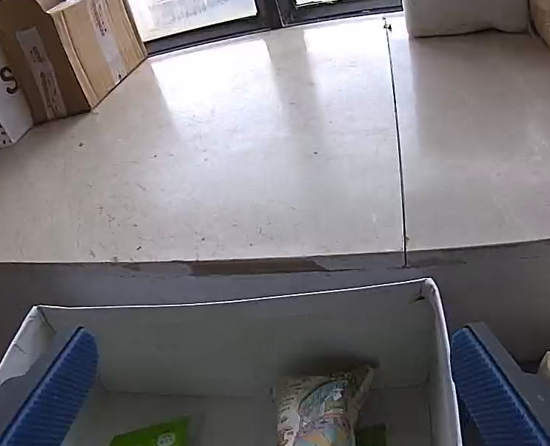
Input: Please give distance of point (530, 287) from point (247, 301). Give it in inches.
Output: 7.1
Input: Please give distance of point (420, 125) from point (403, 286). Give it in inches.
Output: 6.7
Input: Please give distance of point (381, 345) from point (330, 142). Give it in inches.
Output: 6.9
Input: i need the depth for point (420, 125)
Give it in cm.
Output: 36.4
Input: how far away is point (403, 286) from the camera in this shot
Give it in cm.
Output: 25.3
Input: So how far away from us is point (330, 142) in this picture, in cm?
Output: 37.5
